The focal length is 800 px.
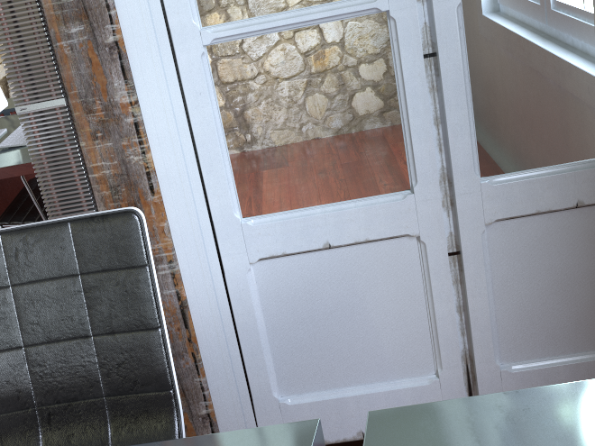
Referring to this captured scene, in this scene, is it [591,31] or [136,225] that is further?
[591,31]

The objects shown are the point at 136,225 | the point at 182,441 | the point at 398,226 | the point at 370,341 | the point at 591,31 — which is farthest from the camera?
the point at 370,341

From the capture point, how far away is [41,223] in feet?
4.96

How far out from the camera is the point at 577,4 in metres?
1.69

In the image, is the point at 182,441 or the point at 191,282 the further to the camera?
the point at 191,282

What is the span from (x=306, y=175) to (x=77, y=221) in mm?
554

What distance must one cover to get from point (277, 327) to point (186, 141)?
521mm

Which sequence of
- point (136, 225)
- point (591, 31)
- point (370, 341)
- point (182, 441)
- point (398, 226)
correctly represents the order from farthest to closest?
point (370, 341), point (398, 226), point (591, 31), point (136, 225), point (182, 441)

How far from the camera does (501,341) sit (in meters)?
2.00

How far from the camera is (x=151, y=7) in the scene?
5.41 ft

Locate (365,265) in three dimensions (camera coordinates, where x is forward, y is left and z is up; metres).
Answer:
(1.91, -0.16, -0.10)

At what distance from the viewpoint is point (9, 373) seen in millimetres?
1549

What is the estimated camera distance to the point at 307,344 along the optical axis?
199cm

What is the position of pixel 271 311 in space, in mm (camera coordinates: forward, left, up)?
(1955, 64, -214)

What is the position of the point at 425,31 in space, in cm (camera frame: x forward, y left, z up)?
(171, -27, 41)

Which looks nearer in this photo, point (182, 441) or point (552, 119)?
point (182, 441)

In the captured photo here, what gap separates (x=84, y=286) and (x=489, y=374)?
3.41 ft

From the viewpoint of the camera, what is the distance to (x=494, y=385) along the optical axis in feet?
6.66

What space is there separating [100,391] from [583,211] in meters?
1.14

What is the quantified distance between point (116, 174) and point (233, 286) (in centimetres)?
39

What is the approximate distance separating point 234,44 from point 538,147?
0.71 metres

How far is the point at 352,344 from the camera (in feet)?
6.55

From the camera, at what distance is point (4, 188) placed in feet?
11.7
